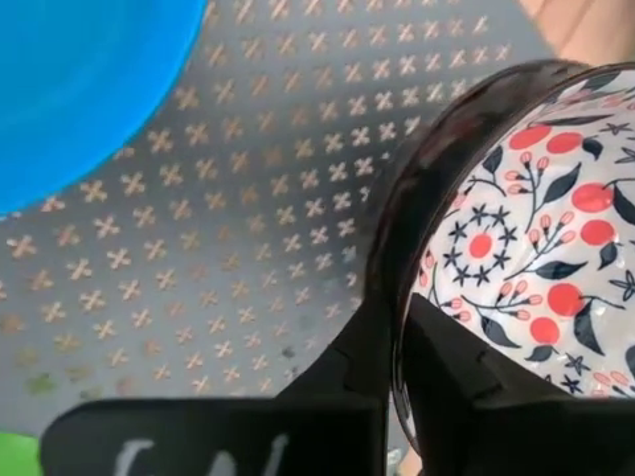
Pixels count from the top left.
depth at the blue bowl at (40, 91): 10.9 cm
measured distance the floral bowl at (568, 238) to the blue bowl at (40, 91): 16.8 cm
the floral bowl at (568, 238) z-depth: 15.0 cm
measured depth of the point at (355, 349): 7.3 cm
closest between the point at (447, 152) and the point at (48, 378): The point at (447, 152)
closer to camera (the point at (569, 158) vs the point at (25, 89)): The point at (25, 89)
